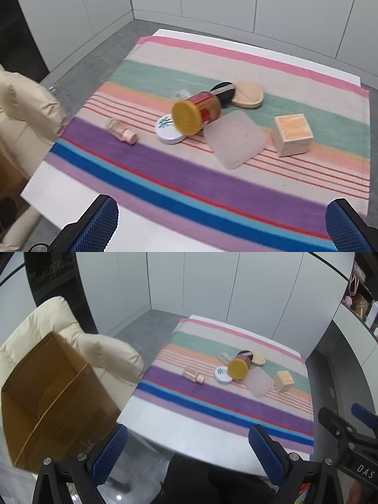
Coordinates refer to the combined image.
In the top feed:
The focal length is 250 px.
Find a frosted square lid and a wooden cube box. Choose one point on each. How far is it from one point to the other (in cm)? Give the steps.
Frosted square lid: pixel (236, 138), depth ≈ 39.7 cm
Wooden cube box: pixel (293, 135), depth ≈ 36.8 cm
Difference across the image ≈ 8.6 cm
Depth difference = 39.7 − 36.8 = 2.9 cm
Total distance = √(difference across the image² + depth difference²) = √(8.6² + 2.9²) = 9.1 cm
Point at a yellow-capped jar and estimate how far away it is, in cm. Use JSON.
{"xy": [197, 113], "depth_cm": 36.9}
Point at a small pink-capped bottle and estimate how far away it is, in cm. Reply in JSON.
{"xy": [122, 131], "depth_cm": 40.5}
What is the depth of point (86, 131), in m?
0.423
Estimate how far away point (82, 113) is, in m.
0.449
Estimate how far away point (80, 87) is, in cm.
118.1
